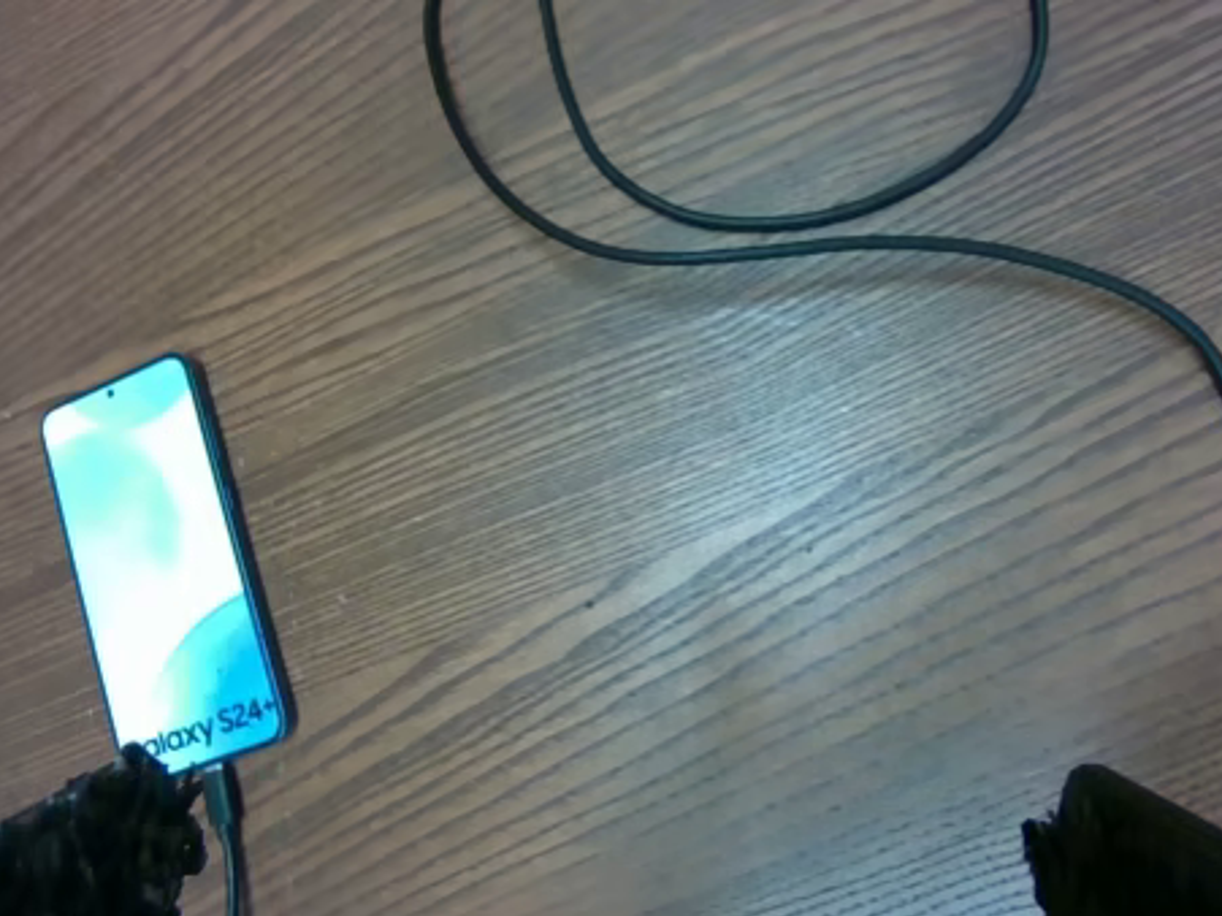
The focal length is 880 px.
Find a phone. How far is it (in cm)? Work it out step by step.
Pixel: (180, 624)
Edge pixels: (118, 378), (211, 763)
Size in pixels = sqrt((211 - 118)^2 + (763 - 378)^2) = 396 px
True size: about 15.6 cm
Depth = focal length * true size / size in pixels = 880 * 15.6 / 396 = 34.7 cm
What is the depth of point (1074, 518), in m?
0.280
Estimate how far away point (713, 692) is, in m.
0.300
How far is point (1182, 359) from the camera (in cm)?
27.7
